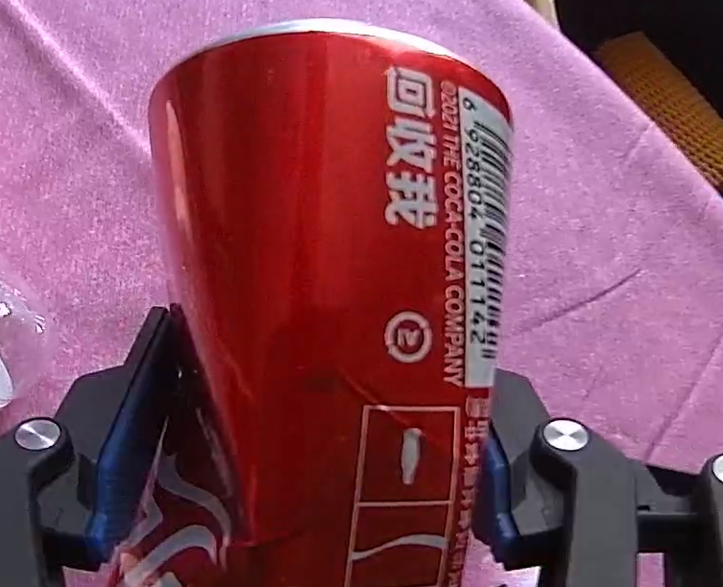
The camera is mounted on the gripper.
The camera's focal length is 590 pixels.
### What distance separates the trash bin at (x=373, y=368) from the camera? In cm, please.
I'd need a view that shows the trash bin, and this one doesn't.

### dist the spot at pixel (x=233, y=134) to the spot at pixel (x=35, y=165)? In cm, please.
around 13.6 cm

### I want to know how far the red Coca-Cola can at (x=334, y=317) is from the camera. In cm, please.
around 7.5 cm

